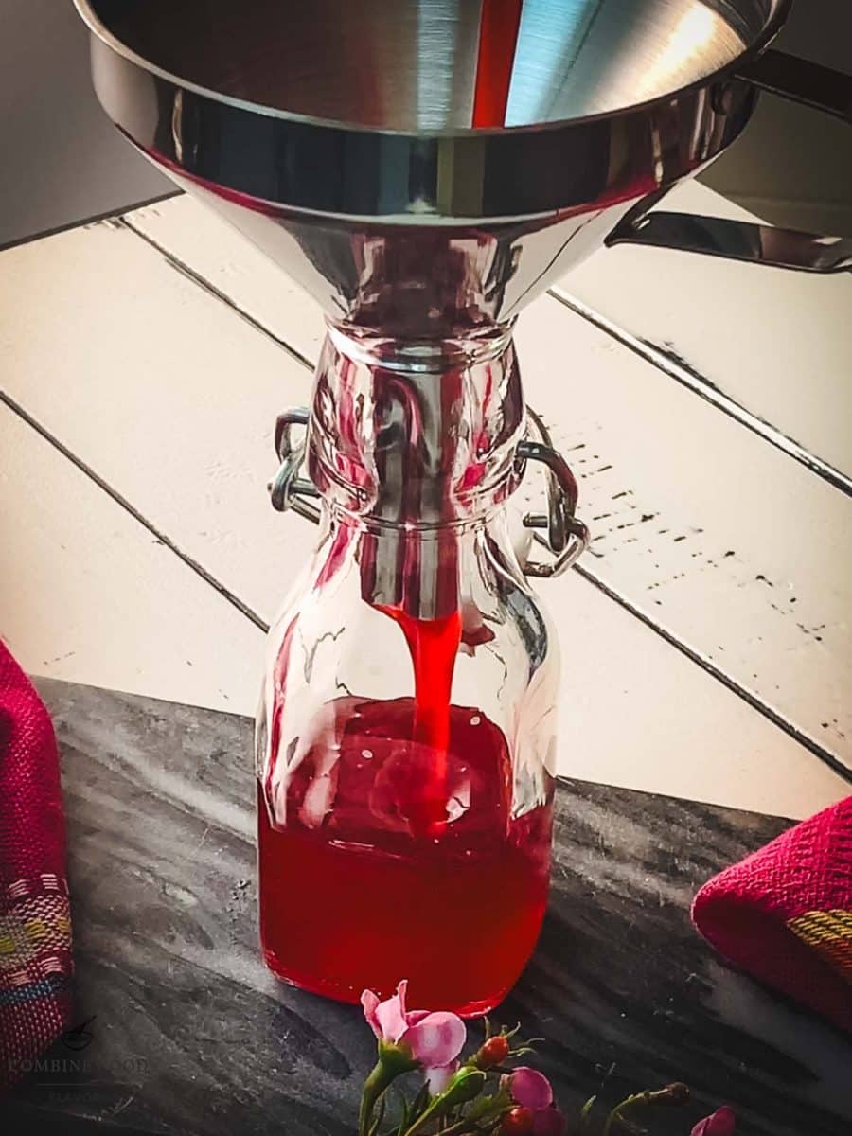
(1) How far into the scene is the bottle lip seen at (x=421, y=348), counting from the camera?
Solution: 44.4 cm
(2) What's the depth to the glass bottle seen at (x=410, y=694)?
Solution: 50.1 cm
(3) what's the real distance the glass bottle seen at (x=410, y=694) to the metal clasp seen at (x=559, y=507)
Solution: 4.4 cm
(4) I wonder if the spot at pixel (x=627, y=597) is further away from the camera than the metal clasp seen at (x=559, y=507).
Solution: Yes
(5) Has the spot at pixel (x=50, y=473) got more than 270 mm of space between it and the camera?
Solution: Yes
